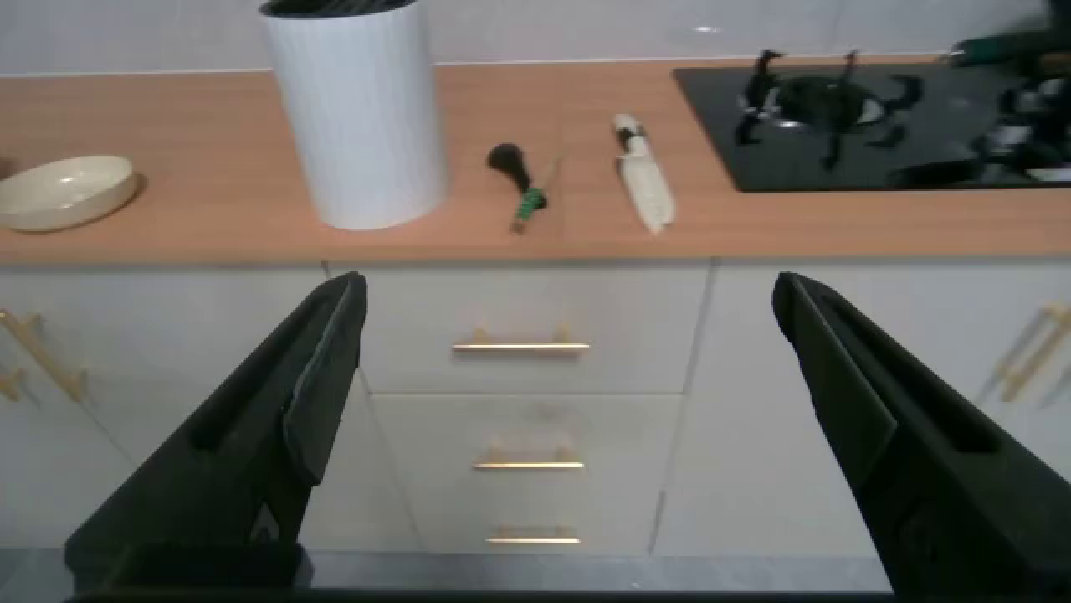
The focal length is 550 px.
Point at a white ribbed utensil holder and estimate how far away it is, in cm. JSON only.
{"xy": [358, 111], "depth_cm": 44.5}
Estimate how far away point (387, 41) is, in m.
0.43
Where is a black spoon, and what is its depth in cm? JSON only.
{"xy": [509, 164], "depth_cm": 58.4}
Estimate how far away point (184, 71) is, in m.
0.96
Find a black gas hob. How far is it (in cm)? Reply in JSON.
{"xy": [871, 109], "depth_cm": 67.7}
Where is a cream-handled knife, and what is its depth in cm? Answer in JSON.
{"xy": [645, 173], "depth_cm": 56.2}
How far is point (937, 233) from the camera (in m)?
0.50
